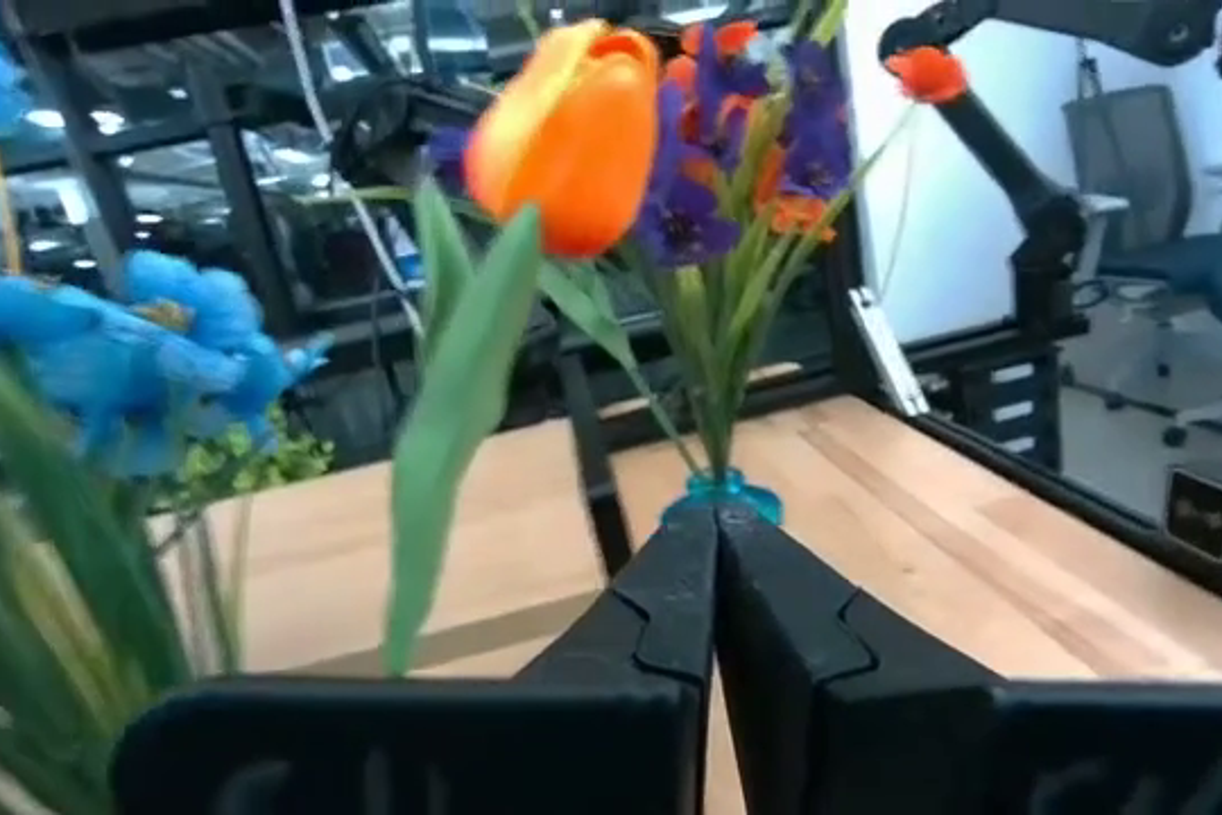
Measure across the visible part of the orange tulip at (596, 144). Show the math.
Real size ≈ 3.3 cm
Endpoints: (506, 89), (649, 176)
Size in pixels = √((649 - 506)² + (176 - 89)²) = 167 px
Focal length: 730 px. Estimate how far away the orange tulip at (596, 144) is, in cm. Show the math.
Distance = focal length · real size / size in pixels = 730 · 3.3 / 167 = 14.4 cm
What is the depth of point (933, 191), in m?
3.271
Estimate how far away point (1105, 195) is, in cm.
304.2
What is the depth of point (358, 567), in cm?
28.0
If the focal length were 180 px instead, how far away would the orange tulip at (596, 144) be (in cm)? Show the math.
Distance = focal length · real size / size in pixels = 180 · 3.3 / 167 = 3.6 cm
